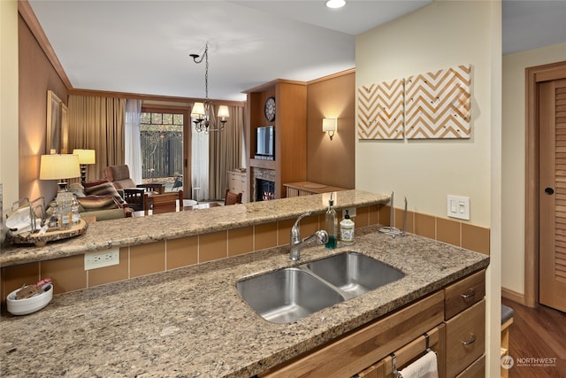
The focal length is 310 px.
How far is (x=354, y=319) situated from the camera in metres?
1.01

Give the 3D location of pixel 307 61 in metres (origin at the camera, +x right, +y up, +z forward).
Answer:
(0.31, 1.60, 3.94)

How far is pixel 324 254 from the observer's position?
158cm

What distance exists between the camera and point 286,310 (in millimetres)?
1411

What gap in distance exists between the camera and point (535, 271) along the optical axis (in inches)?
117

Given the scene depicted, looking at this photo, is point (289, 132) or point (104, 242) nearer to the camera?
point (104, 242)

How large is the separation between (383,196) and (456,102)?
2.27 ft

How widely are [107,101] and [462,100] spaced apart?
697 centimetres

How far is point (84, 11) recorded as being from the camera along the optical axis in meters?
2.61

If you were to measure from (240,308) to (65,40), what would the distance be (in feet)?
12.1

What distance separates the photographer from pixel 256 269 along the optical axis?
1.36 meters

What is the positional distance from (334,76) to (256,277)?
13.0ft

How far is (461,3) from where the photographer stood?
162 centimetres

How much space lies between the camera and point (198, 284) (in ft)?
4.00

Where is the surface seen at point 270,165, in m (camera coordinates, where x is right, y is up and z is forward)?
(-0.22, 0.42, 5.48)

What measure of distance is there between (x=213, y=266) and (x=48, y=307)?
0.59 meters

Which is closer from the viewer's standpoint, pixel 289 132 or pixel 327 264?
pixel 327 264

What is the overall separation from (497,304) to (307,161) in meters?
3.95

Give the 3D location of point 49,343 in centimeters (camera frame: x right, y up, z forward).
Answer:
(-64, -42, 85)

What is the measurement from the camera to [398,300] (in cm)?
114

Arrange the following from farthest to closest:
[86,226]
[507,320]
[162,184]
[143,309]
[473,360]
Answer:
[162,184], [507,320], [473,360], [86,226], [143,309]

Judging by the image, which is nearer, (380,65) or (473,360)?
(473,360)

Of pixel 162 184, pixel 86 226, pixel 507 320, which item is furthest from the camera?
pixel 162 184
